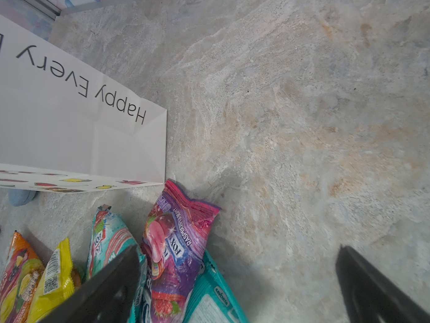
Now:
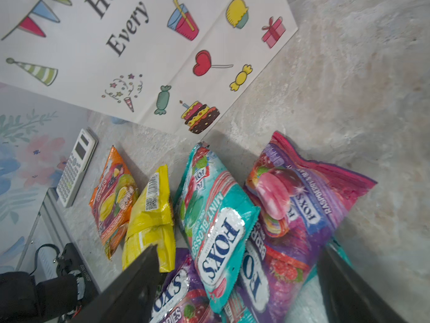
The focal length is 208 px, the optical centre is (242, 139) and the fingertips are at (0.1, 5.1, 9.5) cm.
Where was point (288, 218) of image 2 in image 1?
[163, 258]
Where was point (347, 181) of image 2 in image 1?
[204, 213]
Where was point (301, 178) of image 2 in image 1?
[174, 219]
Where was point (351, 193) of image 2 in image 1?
[204, 222]
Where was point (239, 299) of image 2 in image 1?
out of view
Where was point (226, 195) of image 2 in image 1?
[118, 252]
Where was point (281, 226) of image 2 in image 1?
[159, 267]
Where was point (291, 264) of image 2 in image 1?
[167, 299]
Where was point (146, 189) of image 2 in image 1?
[46, 270]
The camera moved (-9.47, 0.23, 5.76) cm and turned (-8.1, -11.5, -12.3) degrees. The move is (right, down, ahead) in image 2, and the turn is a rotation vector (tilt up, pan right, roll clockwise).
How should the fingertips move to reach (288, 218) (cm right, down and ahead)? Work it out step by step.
Match in image 1: (163, 258)
Lens distortion: small
Corrected for the turn = (163, 258) rotated by (8.1, 11.5, 12.3) degrees = (193, 203)
Shift in x = 193 - 288 = -95 px
Pixels from centre = 193 - 242 = -49 px
Depth = (focal length * move right - pixels from centre * move ahead) / shift = (208 * (-9.47) - (-49) * 5.76) / (-95) = (-1969.76 - (-282.24)) / (-95) = -1687.52 / (-95) = 17.8 cm
Right of the camera ~ 4.0 cm
Down from the camera ~ 6.3 cm
From the fingertips = (right, down, depth) - fingertips = (4.0, 6.3, 17.8) - (0.1, 5.1, 9.5) = (3.9, 1.2, 8.3) cm
Between the fingers? no
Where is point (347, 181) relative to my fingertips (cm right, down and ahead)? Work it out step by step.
Match in image 1: (204, 213)
Lens distortion: small
Corrected for the turn = (204, 213) rotated by (8.1, 11.5, 12.3) degrees = (236, 175)
Shift in x = 236 - 347 = -111 px
Pixels from centre = 236 - 242 = -6 px
Depth = (focal length * move right - pixels from centre * move ahead) / shift = (208 * (-9.47) - (-6) * 5.76) / (-111) = (-1969.76 - (-34.56)) / (-111) = -1935.2 / (-111) = 17.4 cm
Right of the camera ~ 8.8 cm
Down from the camera ~ 3.3 cm
From the fingertips = (right, down, depth) - fingertips = (8.8, 3.3, 17.4) - (0.1, 5.1, 9.5) = (8.7, -1.8, 7.9) cm
Between the fingers? no
